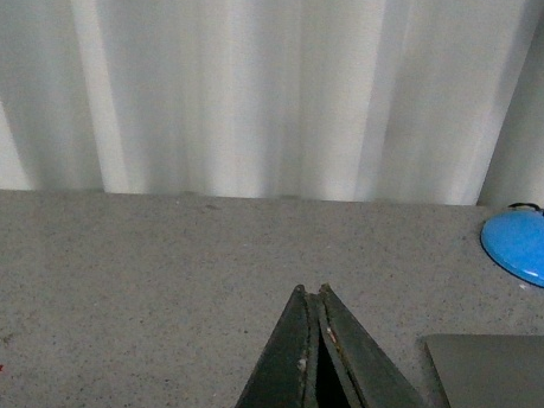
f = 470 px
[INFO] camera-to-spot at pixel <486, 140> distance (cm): 58.3
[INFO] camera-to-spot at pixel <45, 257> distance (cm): 49.9
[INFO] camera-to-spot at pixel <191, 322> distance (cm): 43.0
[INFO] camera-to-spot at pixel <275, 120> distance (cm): 58.3
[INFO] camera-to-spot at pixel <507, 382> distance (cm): 38.7
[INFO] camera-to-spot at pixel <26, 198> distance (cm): 60.1
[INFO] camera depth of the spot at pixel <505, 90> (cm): 54.9
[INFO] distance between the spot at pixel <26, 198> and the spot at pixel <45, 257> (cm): 14.2
